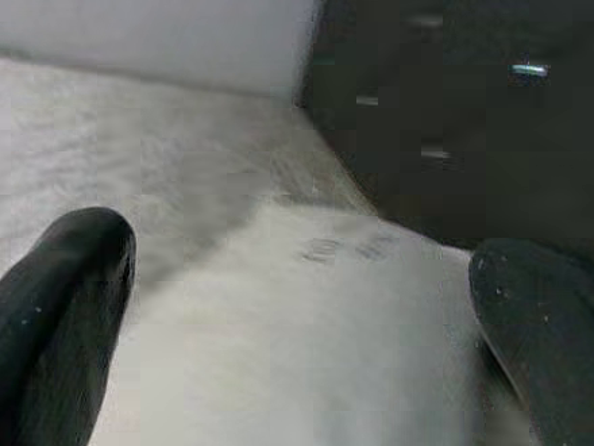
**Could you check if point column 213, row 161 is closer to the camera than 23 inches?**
no

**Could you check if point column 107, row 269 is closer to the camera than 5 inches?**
yes

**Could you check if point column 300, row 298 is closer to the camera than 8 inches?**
no

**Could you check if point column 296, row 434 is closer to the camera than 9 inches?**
no

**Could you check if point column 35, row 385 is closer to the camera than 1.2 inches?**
no

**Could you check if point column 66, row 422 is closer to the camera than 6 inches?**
yes

